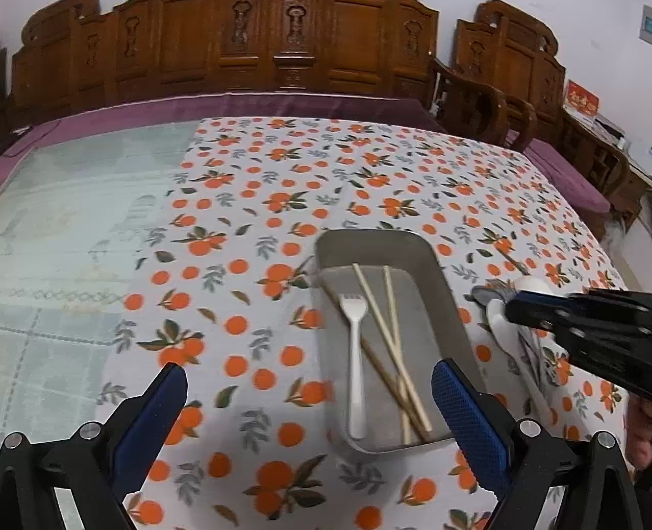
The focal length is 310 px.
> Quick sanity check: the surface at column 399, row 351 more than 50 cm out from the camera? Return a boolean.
False
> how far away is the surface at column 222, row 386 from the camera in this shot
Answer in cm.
24.3 cm or so.
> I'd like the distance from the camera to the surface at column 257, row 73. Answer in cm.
The camera is 107.9 cm from the surface at column 257, row 73.
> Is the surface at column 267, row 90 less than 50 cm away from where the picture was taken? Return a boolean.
False
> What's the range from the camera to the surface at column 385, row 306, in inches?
Looks like 12.5 in.
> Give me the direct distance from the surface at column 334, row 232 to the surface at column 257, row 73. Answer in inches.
Approximately 43.5 in.
